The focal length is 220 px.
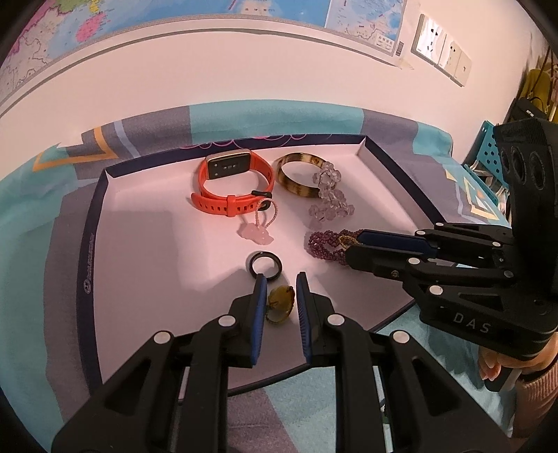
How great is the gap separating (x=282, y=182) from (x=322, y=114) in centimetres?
14.5

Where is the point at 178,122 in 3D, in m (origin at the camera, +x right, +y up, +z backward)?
(-0.115, 0.115, -0.200)

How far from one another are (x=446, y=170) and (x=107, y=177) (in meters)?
0.521

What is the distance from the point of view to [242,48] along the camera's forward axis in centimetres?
17.7

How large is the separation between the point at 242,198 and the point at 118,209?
0.116 m

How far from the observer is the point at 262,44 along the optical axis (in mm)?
180

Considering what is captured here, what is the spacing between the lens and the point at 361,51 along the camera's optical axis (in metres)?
0.214

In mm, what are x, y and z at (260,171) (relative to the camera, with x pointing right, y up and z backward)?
(-19, 50, -194)

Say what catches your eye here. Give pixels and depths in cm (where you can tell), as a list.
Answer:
- black ring (279, 266)
- purple bead bracelet (324, 240)
- clear bead bracelet (330, 206)
- orange watch (230, 206): 15.5 cm
- pink charm (256, 235): 15.6 cm
- blue perforated stool (484, 146)

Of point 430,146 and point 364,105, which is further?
point 430,146

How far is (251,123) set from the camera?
23.7cm

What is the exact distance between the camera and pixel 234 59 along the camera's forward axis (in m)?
0.186

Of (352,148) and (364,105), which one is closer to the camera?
(352,148)

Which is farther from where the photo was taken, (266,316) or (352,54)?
(352,54)

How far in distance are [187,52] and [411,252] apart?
0.900 ft

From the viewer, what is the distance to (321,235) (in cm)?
16.5

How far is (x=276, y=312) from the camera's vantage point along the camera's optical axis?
0.122 meters

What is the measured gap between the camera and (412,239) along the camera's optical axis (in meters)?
0.127
